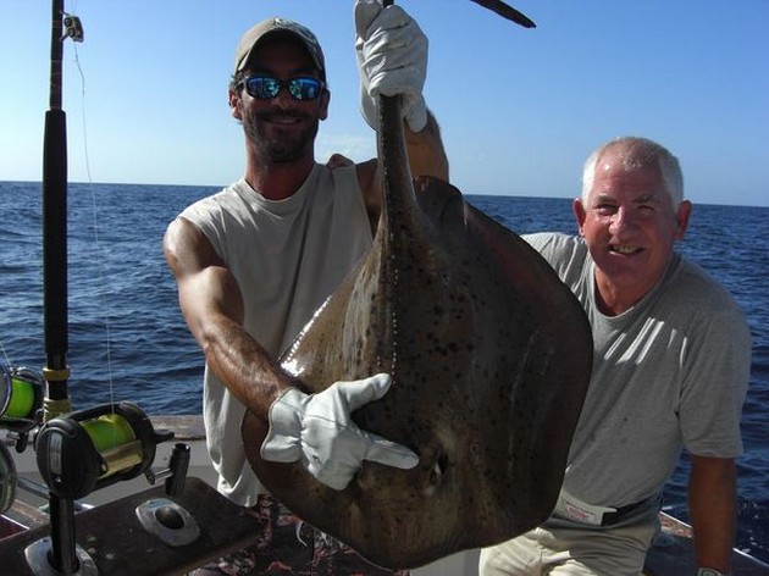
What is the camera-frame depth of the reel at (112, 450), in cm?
119.0
